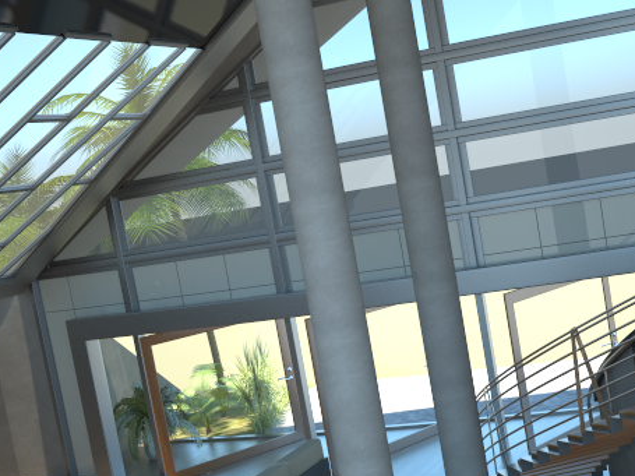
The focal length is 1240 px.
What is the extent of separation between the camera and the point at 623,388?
1097 centimetres

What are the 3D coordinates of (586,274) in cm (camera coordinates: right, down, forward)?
(304, 41, 1380)

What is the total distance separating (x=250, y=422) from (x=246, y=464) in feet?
2.18

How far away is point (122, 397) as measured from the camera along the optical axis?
63.7 feet

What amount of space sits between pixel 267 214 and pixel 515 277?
3320 mm

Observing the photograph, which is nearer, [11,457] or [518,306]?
[518,306]

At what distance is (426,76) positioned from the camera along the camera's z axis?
14542mm

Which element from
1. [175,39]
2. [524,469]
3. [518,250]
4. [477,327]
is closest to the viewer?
[524,469]

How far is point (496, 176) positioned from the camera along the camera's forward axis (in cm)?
1435

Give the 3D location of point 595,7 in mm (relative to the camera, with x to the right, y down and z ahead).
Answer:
(3103, -2573, 13782)

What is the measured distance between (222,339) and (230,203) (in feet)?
7.02

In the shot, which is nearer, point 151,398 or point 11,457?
point 151,398

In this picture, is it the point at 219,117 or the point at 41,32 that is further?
the point at 219,117

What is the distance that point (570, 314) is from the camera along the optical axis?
14.8 meters

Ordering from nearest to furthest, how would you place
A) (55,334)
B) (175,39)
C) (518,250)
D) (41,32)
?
1. (41,32)
2. (175,39)
3. (518,250)
4. (55,334)

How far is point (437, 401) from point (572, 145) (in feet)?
14.9

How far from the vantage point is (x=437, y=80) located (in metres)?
14.5

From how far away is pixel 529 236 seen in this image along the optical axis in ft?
46.8

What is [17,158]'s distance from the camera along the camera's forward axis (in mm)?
13488

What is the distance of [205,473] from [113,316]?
2423 millimetres

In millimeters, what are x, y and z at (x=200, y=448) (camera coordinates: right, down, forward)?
(-1561, 2820, 16612)

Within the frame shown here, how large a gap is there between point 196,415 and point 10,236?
3.34 m

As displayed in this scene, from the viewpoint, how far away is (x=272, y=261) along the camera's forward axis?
51.4 feet
